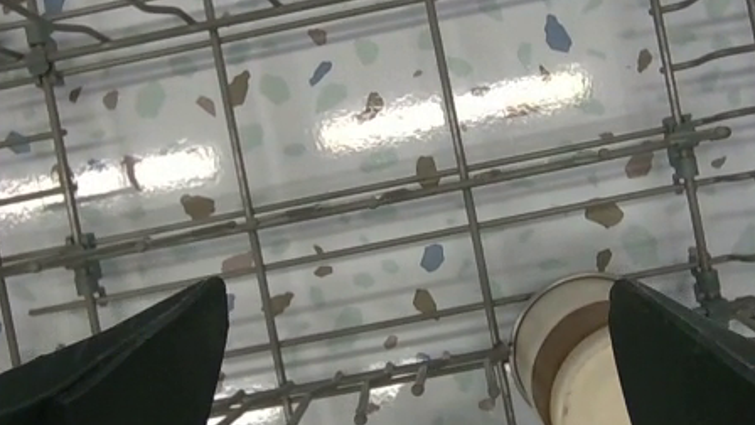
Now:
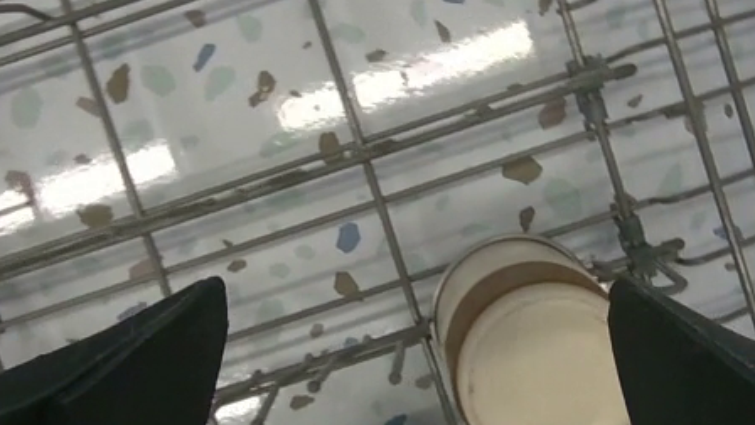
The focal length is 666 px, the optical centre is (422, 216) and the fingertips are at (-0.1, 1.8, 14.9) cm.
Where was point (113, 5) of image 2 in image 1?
[252, 18]
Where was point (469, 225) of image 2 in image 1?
[548, 259]
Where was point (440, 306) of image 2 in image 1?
[522, 332]
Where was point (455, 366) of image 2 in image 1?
[550, 389]
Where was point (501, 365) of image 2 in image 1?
[595, 391]
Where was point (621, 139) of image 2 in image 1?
[703, 196]
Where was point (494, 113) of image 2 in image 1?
[585, 159]
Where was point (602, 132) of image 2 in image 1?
[691, 187]
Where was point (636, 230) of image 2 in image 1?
[712, 283]
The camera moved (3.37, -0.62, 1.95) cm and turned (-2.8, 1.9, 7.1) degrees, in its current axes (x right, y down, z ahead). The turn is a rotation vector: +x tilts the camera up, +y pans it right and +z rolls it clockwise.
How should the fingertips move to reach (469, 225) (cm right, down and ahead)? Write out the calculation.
In image 1: (548, 259)
Lens distortion: small
With the camera's turn undone = (548, 259) rotated by (2.8, -1.9, -7.1) degrees = (527, 212)
Parallax in x = 527 − 469 = 58 px
Pixels from centre = 527 − 422 = 105 px
Depth = (focal length × move right − pixels from centre × move ahead) / parallax = (666 × 3.37 − 105 × 1.95) / 58 = (2244.42 − 204.75) / 58 = 2039.67 / 58 = 35.2 cm
Right of the camera = (x − centre x) × depth / focal length = (469 − 422) × 35.2 / 666 = 2.5 cm
Down from the camera = (y − centre y) × depth / focal length = (225 − 216) × 35.2 / 666 = 0.5 cm
Offset = (right, down, depth) − fingertips = (2.5, 0.5, 35.2) − (-0.1, 1.8, 14.9) = (2.6, -1.3, 20.3) cm
Would the fingertips close on that exact spot? no
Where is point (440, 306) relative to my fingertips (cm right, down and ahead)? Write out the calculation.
In image 1: (522, 332)
Lens distortion: small
With the camera's turn undone = (522, 332) rotated by (2.8, -1.9, -7.1) degrees = (510, 287)
Parallax in x = 510 − 440 = 70 px
Pixels from centre = 510 − 422 = 88 px
Depth = (focal length × move right − pixels from centre × move ahead) / parallax = (666 × 3.37 − 88 × 1.95) / 70 = (2244.42 − 171.6) / 70 = 2072.82 / 70 = 29.6 cm
Right of the camera = (x − centre x) × depth / focal length = (440 − 422) × 29.6 / 666 = 0.8 cm
Down from the camera = (y − centre y) × depth / focal length = (306 − 216) × 29.6 / 666 = 4.0 cm
Offset = (right, down, depth) − fingertips = (0.8, 4.0, 29.6) − (-0.1, 1.8, 14.9) = (0.9, 2.2, 14.7) cm
Would the fingertips close on that exact spot? no
